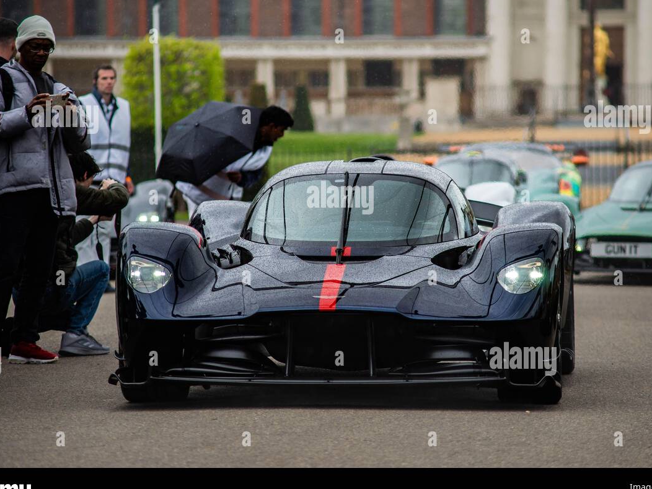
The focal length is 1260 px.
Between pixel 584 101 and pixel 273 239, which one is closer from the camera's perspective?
pixel 273 239

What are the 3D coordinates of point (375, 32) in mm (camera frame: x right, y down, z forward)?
(2795, -11874, 70125)

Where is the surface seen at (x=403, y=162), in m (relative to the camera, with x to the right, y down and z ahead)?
(0.49, -0.52, 7.89)

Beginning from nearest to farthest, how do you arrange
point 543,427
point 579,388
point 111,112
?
point 543,427
point 579,388
point 111,112

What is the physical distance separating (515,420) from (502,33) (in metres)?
63.4

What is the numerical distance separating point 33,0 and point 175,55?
3915 cm

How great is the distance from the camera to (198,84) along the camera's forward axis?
33.6 metres

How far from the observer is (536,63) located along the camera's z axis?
69.7 metres

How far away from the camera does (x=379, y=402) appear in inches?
261

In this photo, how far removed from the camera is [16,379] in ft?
24.9

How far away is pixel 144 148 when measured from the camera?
2463 cm

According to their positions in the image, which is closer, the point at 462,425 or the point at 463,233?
the point at 462,425

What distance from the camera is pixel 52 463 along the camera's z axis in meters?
5.21

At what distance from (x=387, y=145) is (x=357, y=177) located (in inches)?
1136

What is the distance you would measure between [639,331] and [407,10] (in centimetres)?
6089

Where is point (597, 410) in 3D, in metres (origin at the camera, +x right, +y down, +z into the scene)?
(1.40, 0.86, 6.48)

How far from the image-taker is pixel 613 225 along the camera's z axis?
44.9 ft

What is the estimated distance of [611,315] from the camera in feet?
36.1

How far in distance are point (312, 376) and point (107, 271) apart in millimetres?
2878

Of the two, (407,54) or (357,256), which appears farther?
(407,54)

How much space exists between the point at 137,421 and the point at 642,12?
215ft
